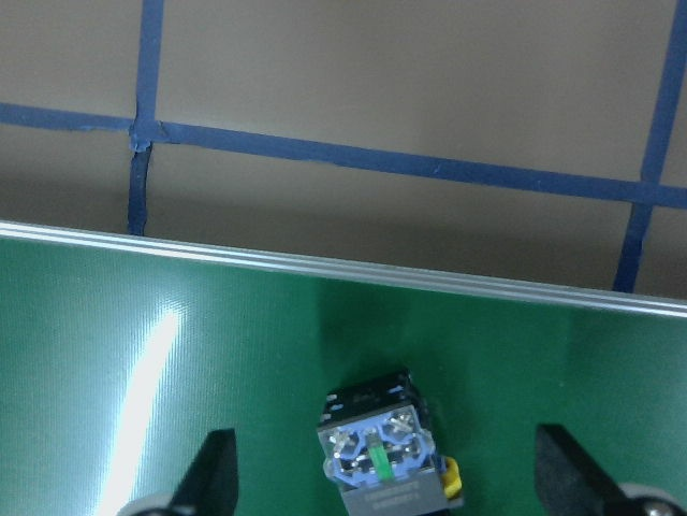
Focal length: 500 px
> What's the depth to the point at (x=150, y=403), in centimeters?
~19.1cm.
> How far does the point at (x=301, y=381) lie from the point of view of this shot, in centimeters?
~18.7cm.
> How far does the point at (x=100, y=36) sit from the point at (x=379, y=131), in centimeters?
~14.0cm.
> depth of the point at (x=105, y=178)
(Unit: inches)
~9.8in.
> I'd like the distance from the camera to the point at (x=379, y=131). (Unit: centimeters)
~23.8cm.
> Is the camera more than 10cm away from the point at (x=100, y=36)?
Yes.
